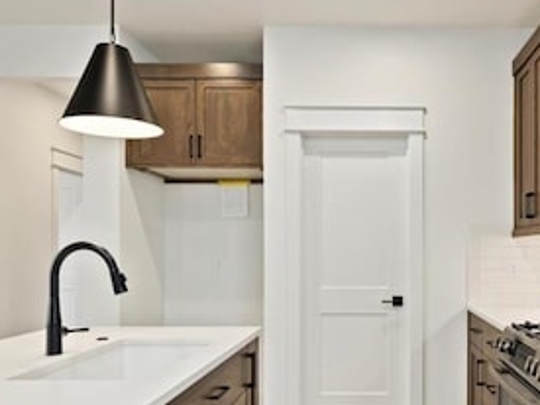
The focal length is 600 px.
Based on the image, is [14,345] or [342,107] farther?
[342,107]

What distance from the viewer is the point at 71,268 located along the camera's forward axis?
5421 millimetres

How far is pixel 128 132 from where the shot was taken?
2.83 meters

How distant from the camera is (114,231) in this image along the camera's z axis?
4355 millimetres

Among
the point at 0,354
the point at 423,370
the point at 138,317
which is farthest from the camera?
the point at 138,317

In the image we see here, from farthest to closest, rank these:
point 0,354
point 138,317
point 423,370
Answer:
point 138,317
point 423,370
point 0,354

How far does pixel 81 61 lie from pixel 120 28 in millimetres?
342

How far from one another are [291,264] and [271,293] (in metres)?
0.23

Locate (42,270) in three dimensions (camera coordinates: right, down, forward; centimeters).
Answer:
(-190, 61, 558)

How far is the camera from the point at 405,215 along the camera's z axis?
4.03 meters

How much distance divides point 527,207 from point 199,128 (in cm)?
226

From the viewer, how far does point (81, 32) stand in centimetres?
445

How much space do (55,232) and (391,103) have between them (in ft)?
11.1

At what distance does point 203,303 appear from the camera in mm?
4895

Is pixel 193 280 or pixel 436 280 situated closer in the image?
pixel 436 280

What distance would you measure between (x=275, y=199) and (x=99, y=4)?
158 cm

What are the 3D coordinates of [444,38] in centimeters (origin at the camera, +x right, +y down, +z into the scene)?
(117, -108, 398)

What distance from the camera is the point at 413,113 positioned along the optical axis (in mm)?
3971

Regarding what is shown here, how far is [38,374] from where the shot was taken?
196cm

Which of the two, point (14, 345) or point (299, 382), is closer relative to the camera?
point (14, 345)

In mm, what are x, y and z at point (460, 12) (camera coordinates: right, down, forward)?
(1196, -1173, 3729)

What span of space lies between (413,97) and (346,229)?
3.23 feet

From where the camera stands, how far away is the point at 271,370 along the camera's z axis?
12.9ft
